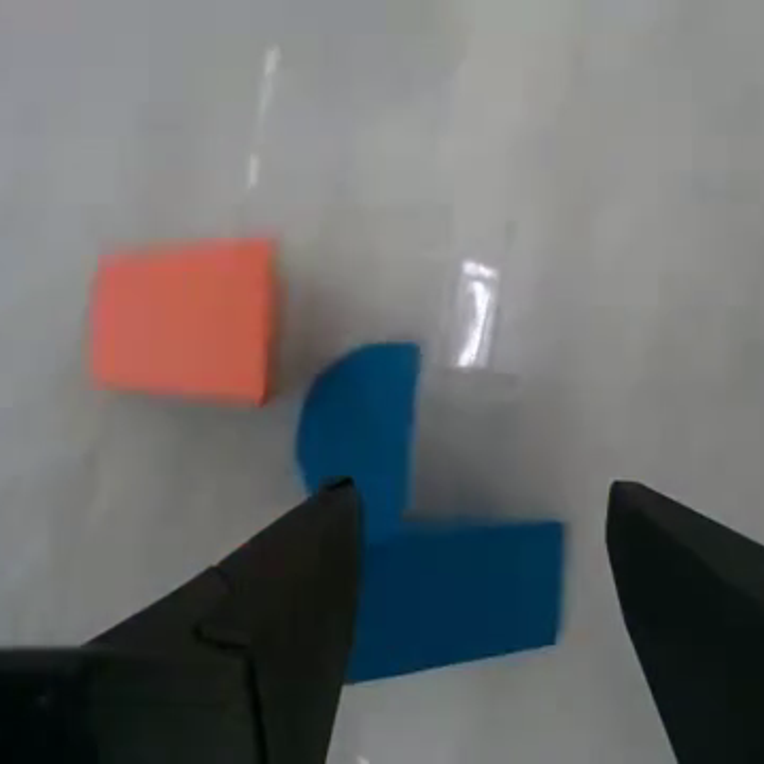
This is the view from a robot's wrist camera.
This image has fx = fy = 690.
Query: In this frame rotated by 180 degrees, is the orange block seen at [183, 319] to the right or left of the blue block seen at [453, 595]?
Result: right
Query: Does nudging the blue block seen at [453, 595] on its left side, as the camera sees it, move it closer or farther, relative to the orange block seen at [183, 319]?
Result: farther
